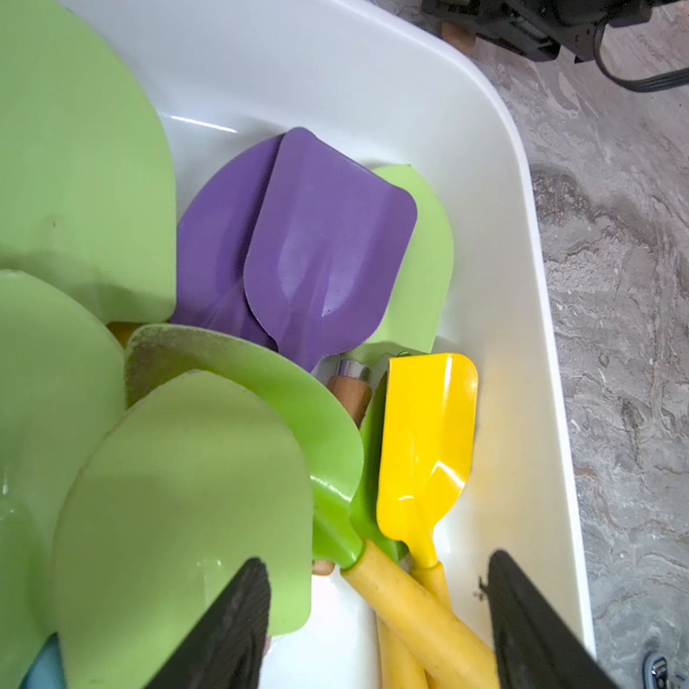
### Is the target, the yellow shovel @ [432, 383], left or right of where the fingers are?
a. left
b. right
b.

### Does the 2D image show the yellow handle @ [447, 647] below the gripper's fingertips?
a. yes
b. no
a.

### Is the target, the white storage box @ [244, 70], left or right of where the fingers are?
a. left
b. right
a.

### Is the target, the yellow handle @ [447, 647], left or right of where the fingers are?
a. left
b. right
b.

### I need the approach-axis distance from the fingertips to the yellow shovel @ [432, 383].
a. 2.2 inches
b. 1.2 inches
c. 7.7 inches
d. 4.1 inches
d.

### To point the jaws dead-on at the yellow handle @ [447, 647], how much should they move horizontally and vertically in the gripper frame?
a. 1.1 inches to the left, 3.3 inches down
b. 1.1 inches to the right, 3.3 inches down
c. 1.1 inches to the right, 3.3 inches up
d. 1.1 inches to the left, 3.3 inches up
b.

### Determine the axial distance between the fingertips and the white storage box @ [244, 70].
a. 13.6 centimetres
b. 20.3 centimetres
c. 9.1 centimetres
a.

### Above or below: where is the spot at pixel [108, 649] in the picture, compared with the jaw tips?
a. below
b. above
a.

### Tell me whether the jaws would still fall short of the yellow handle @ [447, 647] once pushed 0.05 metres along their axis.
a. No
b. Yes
a.

